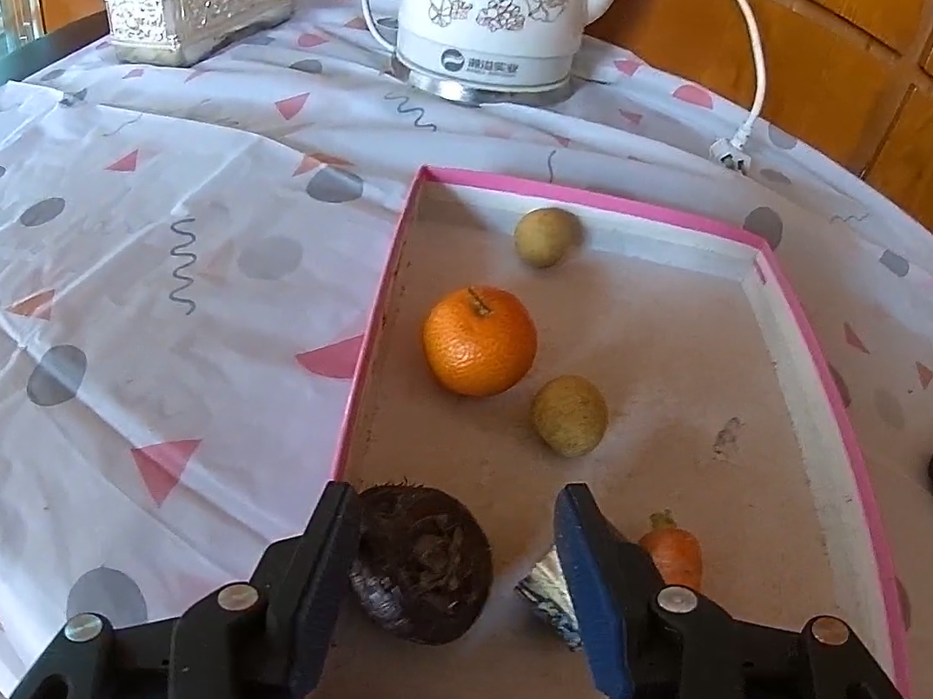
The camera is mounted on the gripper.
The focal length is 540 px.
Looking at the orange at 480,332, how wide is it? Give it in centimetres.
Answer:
Roughly 3.8 cm.
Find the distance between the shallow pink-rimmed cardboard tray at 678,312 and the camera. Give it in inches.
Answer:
About 9.5 in.
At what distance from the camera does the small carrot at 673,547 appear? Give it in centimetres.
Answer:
Estimated at 14.3 cm.
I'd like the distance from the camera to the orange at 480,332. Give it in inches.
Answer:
I'd estimate 6.8 in.
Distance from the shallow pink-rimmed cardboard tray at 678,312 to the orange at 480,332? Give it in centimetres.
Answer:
Around 12.1 cm.
